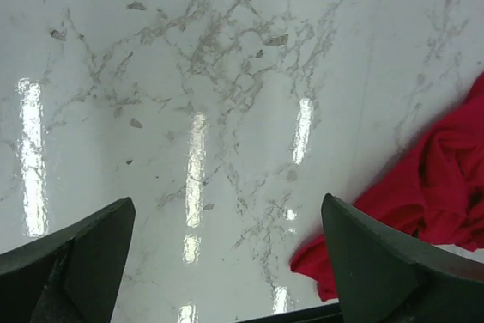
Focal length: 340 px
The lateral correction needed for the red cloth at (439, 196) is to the right.
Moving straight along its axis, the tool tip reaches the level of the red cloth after 0.12 m.
